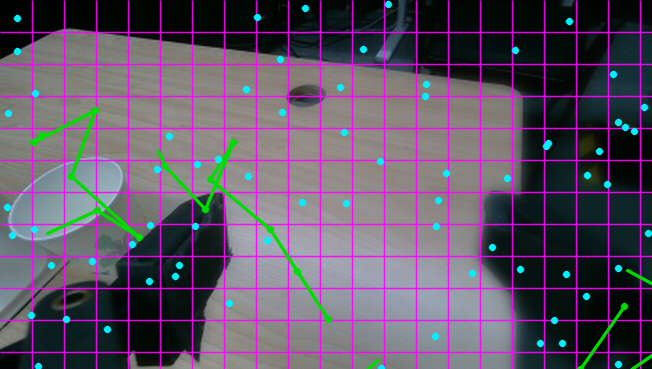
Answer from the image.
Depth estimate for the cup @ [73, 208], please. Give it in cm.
25.1cm
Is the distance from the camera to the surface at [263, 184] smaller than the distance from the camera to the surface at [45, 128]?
yes
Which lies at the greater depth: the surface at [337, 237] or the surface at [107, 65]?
the surface at [107, 65]
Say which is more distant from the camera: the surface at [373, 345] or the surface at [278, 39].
the surface at [278, 39]
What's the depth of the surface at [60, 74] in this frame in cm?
50.8cm
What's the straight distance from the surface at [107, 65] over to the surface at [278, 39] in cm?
150.6cm
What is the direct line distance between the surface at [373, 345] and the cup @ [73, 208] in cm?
24.2cm
